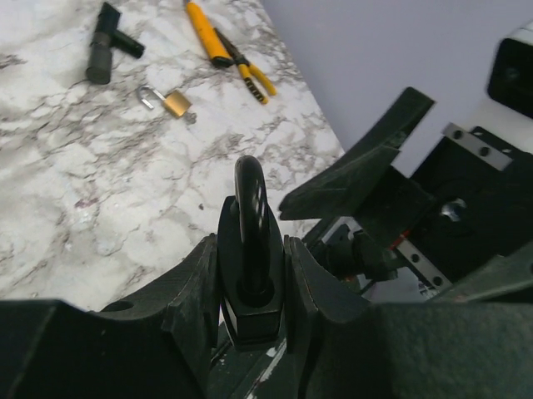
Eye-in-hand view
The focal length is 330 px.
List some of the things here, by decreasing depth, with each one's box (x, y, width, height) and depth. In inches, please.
1. yellow black pliers: [214, 28, 62, 76], 23.8 in
2. brass padlock: [137, 85, 55, 33], 18.3 in

